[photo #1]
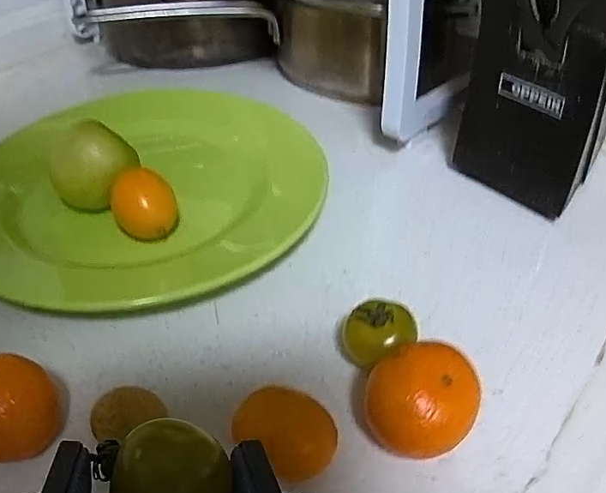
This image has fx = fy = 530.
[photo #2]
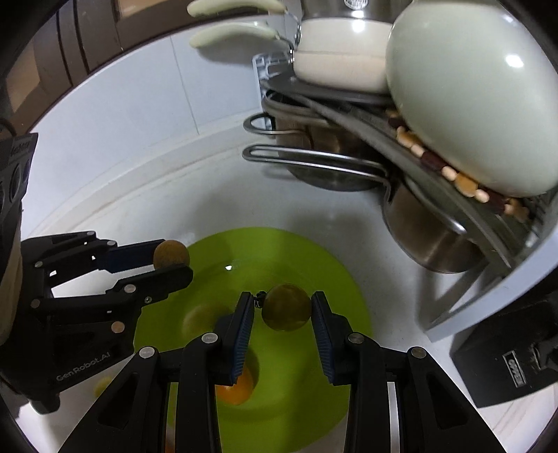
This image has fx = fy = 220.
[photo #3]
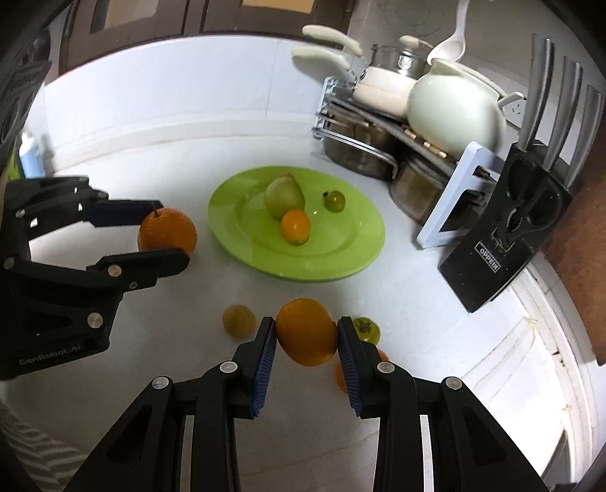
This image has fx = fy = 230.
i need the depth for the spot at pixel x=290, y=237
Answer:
Approximately 9.6 inches
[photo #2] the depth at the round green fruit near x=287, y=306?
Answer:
Approximately 4.3 inches
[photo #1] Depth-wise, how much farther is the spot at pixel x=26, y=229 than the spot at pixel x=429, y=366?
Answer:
Approximately 3.5 inches
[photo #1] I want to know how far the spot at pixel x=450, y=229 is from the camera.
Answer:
Approximately 11.6 inches
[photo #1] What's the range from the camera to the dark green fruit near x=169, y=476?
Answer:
Approximately 4.0 inches
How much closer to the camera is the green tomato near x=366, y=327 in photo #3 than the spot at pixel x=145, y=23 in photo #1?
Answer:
9.8 inches
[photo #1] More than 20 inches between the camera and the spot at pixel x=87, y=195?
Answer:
No
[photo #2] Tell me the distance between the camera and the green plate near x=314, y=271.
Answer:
Approximately 7.7 inches
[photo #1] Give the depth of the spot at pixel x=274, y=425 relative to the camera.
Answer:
Approximately 6.3 inches
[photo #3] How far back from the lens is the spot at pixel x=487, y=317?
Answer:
Approximately 9.6 inches
